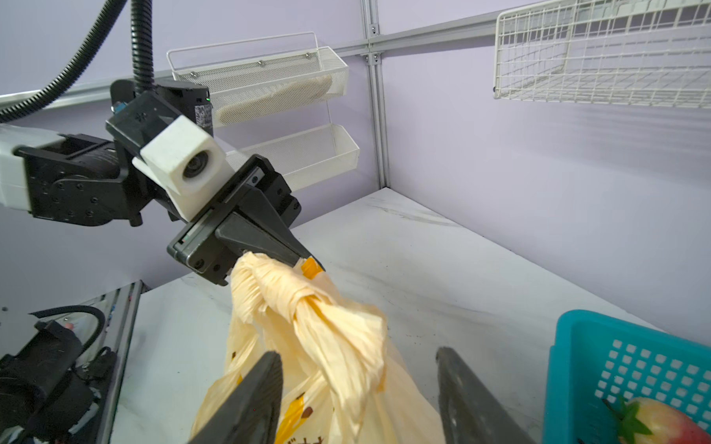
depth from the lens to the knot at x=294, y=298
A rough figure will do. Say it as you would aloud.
one hundred twenty-three millimetres
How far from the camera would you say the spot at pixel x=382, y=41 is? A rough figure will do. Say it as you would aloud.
six hundred fifty-seven millimetres
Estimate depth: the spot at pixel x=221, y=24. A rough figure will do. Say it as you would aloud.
five hundred forty-five millimetres
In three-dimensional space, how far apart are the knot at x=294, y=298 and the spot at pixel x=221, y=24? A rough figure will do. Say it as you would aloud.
six hundred forty-nine millimetres
